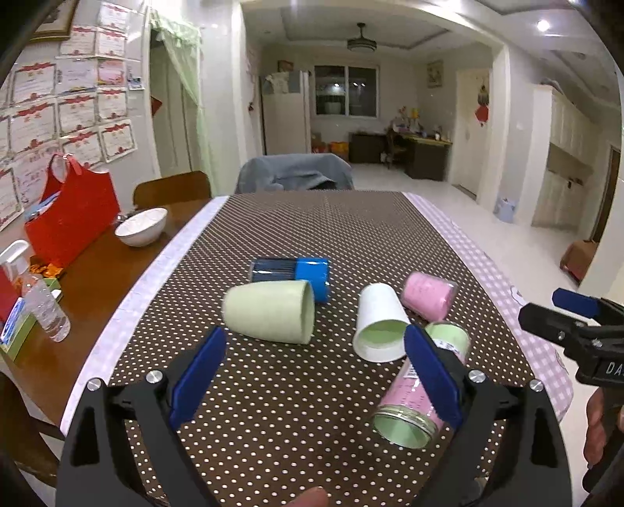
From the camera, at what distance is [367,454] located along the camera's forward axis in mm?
173

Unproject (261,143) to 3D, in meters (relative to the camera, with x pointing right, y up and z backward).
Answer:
(-0.779, 1.771, -3.250)

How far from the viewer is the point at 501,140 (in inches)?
77.99

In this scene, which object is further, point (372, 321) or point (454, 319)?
point (454, 319)

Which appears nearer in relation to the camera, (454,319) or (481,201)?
(454,319)

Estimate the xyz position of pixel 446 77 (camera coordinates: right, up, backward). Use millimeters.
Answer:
(2253, 3104, -2681)

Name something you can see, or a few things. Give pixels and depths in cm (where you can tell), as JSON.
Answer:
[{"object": "grey cloth", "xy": [294, 172], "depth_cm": 98.5}, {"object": "white cup", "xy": [380, 324], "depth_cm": 26.3}, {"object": "pink-and-green glass jar", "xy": [417, 393]}, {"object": "pink cup", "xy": [429, 294], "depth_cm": 29.1}, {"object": "blue cup", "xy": [296, 273], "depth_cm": 32.1}, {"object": "pale green cup", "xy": [269, 312], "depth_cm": 26.0}]

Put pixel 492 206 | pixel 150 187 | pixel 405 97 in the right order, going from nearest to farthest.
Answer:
pixel 150 187 < pixel 492 206 < pixel 405 97

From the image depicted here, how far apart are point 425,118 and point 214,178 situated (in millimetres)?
4078

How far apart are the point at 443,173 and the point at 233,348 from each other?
4.33 meters

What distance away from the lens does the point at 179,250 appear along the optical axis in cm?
49.0

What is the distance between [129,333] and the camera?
290 millimetres

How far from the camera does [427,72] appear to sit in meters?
3.15

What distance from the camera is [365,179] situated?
344.9cm

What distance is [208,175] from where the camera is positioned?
214.6cm

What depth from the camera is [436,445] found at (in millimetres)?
167

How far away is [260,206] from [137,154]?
1068 mm

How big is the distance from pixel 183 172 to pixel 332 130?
3388 millimetres
